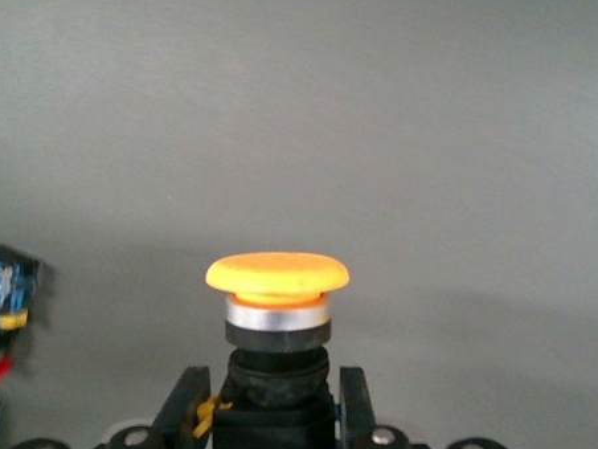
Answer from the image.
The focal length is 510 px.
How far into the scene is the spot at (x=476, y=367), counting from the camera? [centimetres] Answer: 27.9 centimetres.
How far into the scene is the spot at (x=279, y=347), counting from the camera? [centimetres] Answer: 13.8 centimetres.
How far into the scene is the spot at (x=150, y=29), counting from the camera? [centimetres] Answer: 29.4 centimetres.
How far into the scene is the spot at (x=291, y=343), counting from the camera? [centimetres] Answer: 13.8 centimetres.
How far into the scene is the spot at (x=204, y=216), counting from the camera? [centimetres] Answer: 30.0 centimetres.
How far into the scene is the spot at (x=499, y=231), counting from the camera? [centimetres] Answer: 26.9 centimetres.
